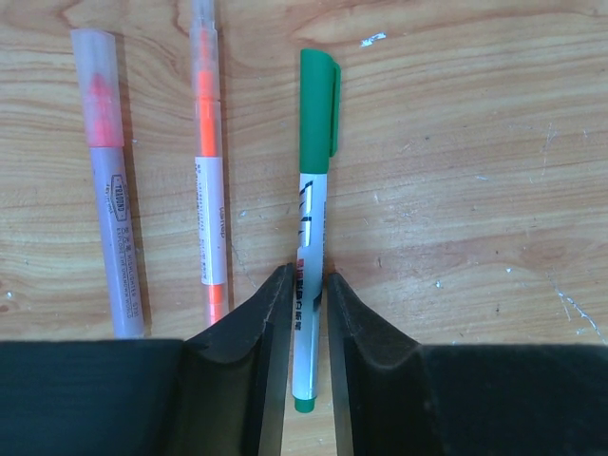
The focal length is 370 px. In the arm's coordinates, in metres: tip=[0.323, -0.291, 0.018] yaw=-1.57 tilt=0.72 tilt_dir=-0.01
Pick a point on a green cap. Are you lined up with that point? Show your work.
Green cap: at (319, 71)
Spot straight below the gripper: (307, 277)
Offset right in the image: about 0.003 m
Offset up in the image: about 0.076 m
Image right, in the arm's axes = (cos(yaw), sin(yaw)) = (cos(-1.57), sin(-1.57)) = (0.001, -1.000)
Image up, in the arm's axes = (-sin(yaw), cos(yaw)) = (1.000, 0.001)
Move = offset right * image right + offset up * image up = 0.003 * (0.001, -1.000) + 0.076 * (1.000, 0.001) = (0.076, -0.003) m
Goal = tip + move = (0.323, -0.291) + (0.076, -0.003) = (0.399, -0.294) m
Distance to move = sqrt(0.076^2 + (-0.003)^2) = 0.076 m
Lined up (within 0.02 m)? 0.076 >= 0.02, so no
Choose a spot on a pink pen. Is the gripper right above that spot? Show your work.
Pink pen: at (93, 45)
Spot straight below the gripper: (307, 277)
Offset right in the image: about -0.076 m
Offset up in the image: about 0.084 m
Image right, in the arm's axes = (cos(yaw), sin(yaw)) = (cos(-1.57), sin(-1.57)) = (0.001, -1.000)
Image up, in the arm's axes = (-sin(yaw), cos(yaw)) = (1.000, 0.001)
Move = offset right * image right + offset up * image up = -0.076 * (0.001, -1.000) + 0.084 * (1.000, 0.001) = (0.084, 0.076) m
Goal = tip + move = (0.323, -0.291) + (0.084, 0.076) = (0.407, -0.215) m
Distance to move = sqrt(0.084^2 + 0.076^2) = 0.113 m
Lined up (within 0.02 m)? 0.113 >= 0.02, so no
